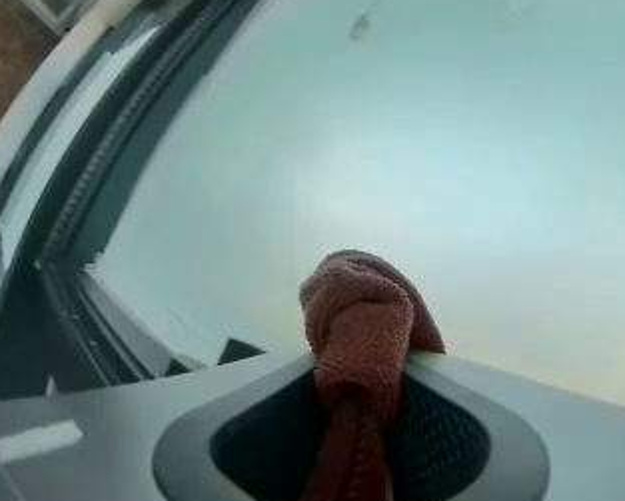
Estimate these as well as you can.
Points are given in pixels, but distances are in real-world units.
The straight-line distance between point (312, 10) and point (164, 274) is 48.2 centimeters.
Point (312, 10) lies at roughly 43.3 centimeters from the camera.
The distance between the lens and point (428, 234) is 20.7 centimeters.
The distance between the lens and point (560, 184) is 16.5 centimeters.
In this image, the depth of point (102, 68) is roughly 161.0 centimeters.
